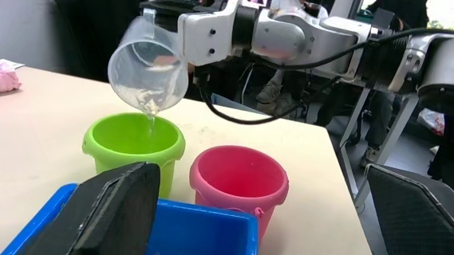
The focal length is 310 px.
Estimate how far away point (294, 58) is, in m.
0.325
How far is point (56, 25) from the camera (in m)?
1.058
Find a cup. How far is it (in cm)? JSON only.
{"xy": [149, 65], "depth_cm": 34.4}
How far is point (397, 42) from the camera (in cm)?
30.8
